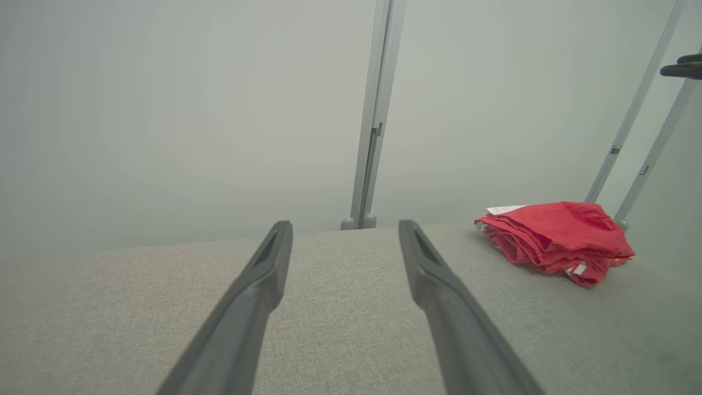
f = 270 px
### Need to know how much deeper pixel (82, 201) is than pixel (268, 364). Use inches. Answer in a sentence.
Seen from the camera, pixel (82, 201) lies further off than pixel (268, 364) by about 12.2 in.

### How far away does the garment at pixel (554, 236) sit from the point where this was shot? Use inches. Answer in a sentence.
The camera sees the garment at pixel (554, 236) at a depth of 14.1 in.

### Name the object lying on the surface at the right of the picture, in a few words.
folded red cloth

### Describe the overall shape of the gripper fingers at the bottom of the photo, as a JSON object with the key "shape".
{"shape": "long and narrow with rounded tips"}

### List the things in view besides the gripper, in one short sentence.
A folded red cloth lies on a light grey surface, with pale panels and grey metal posts behind it.

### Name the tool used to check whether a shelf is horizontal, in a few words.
a spirit level

